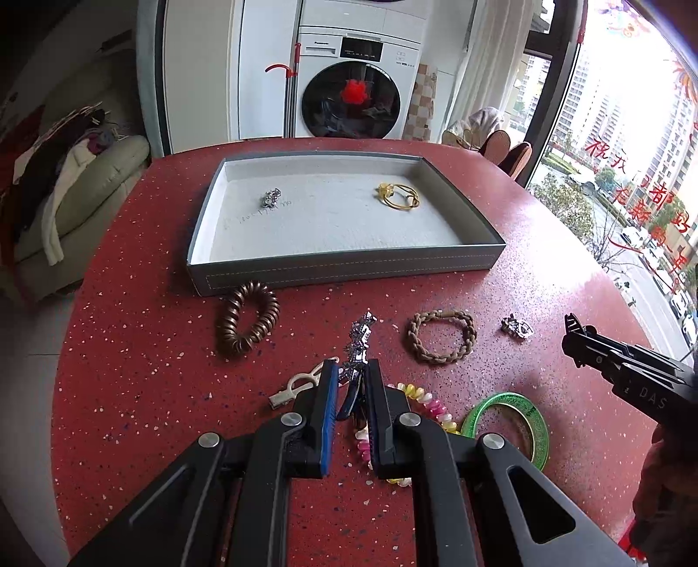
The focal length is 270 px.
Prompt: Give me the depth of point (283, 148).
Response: 40.9 centimetres

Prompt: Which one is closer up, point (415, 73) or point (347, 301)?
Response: point (347, 301)

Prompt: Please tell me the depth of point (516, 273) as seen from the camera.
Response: 27.1 centimetres

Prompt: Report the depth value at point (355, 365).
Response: 12.1 centimetres

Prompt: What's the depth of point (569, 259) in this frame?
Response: 32.5 centimetres

